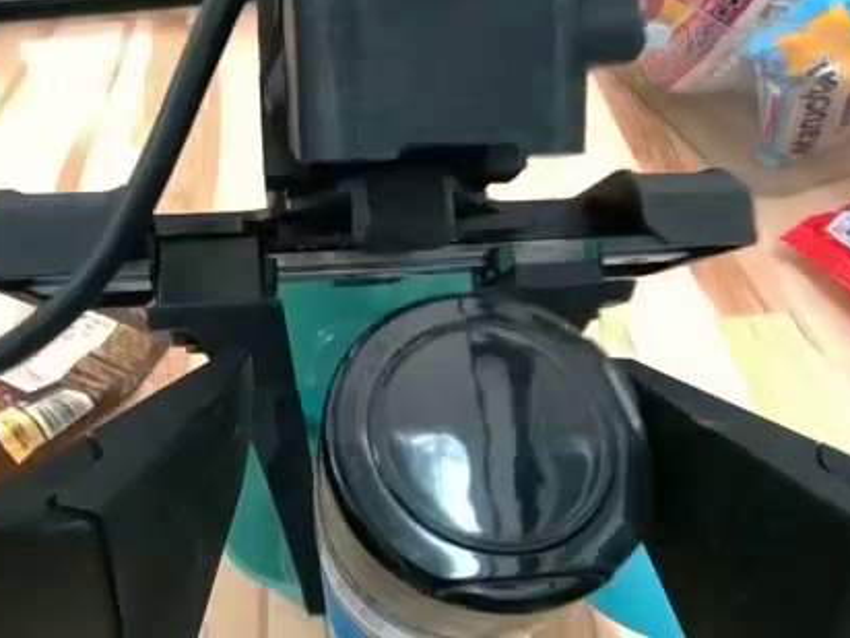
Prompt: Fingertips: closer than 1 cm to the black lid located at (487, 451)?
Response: Nope.

